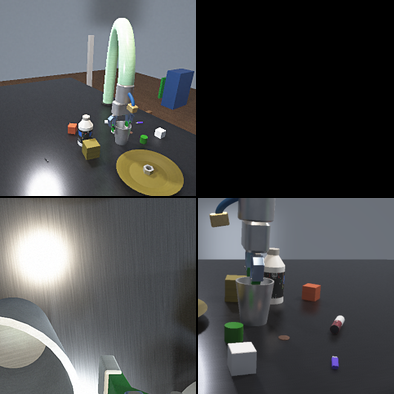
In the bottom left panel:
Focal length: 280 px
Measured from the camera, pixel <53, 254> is 0.182 meters away.
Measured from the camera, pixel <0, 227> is 0.173 meters away.
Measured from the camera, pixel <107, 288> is 0.194 meters away.
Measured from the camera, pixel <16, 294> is 0.183 meters away.
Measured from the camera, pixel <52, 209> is 0.177 meters away.
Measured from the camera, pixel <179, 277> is 0.201 meters away.
